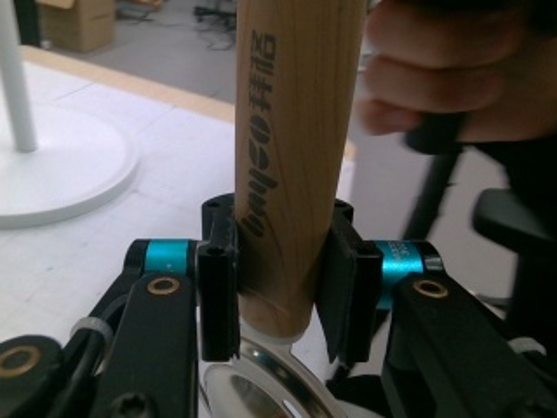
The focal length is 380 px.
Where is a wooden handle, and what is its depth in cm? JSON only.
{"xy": [300, 35], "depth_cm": 6.9}
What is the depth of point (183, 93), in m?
0.58
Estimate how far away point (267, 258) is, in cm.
9.1
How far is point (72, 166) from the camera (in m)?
0.35
